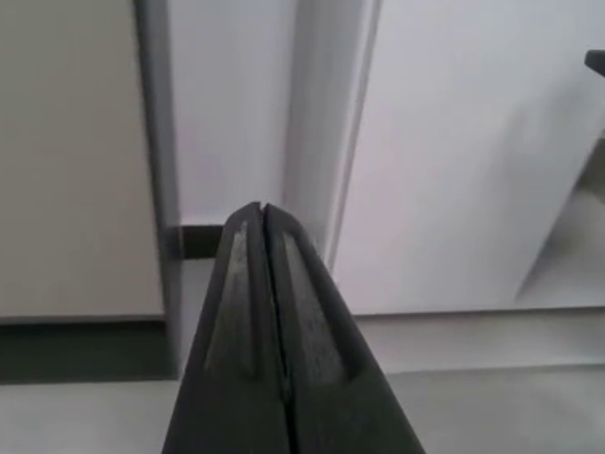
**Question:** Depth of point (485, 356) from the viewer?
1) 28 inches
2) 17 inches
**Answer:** 1

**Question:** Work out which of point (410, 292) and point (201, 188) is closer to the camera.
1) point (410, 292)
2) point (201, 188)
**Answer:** 1

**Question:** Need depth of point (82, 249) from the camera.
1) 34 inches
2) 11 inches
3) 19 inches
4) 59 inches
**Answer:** 3

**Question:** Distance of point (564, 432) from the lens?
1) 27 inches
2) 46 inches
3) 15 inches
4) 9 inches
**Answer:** 1

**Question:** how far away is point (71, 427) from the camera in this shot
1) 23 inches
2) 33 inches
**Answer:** 1

